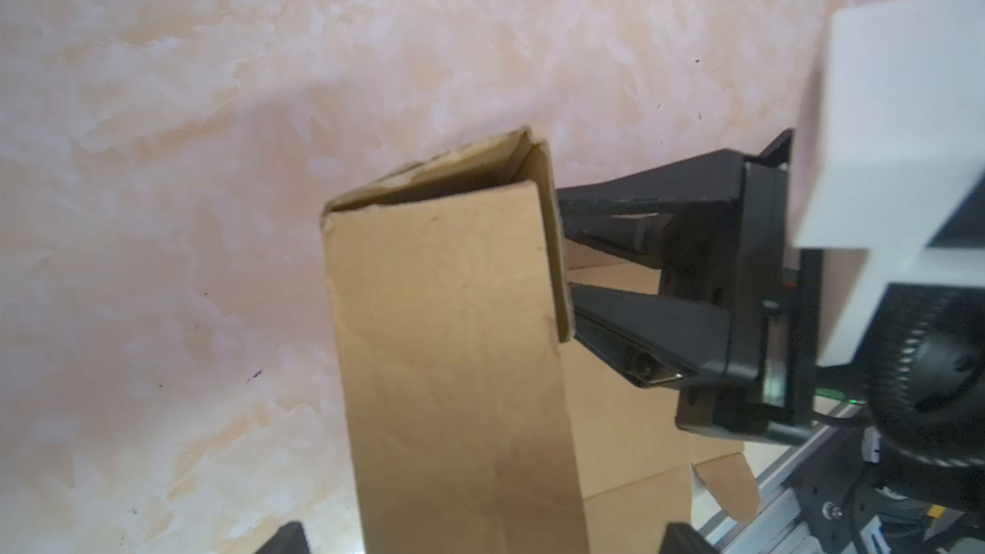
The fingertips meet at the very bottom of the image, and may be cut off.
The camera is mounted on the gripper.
The off-center distance of the cardboard located at (440,241) from the gripper centerline is one centimetre left.
For the fingers to point right at the cardboard located at (440,241), the wrist-cam view says move up.
In the pointing direction, the distance still to close between the jaws and the cardboard located at (440,241) is two centimetres.
